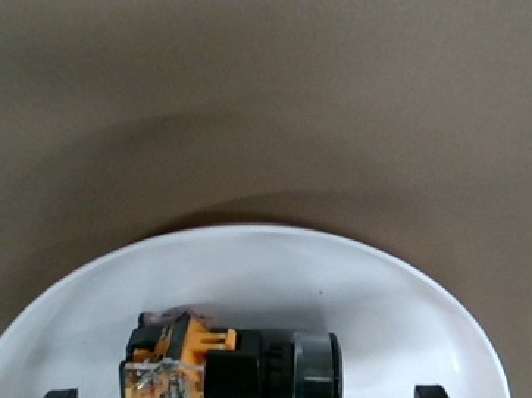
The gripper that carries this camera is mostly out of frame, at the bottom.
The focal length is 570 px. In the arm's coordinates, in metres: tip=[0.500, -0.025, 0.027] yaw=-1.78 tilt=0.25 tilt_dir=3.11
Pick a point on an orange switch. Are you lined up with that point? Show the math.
Orange switch: at (229, 394)
Where the gripper would land: (246, 386)
Gap right in the picture ≈ -0.006 m
Gap up in the picture ≈ -0.002 m
Picture right, in the arm's axes = (cos(yaw), sin(yaw)) = (cos(-1.78), sin(-1.78)) = (-0.208, -0.978)
Picture up, in the arm's axes = (-sin(yaw), cos(yaw)) = (0.978, -0.208)
Move = gap right × picture right + gap up × picture up = -0.006 × (-0.208, -0.978) + (-0.002) × (0.978, -0.208) = (-0.001, 0.006) m
Target = tip + move = (0.500, -0.025) + (-0.001, 0.006) = (0.499, -0.019) m
Length of the move = √((-0.001)² + 0.006²) = 0.006 m
Lined up (within 0.02 m)? 0.006 < 0.02, so yes
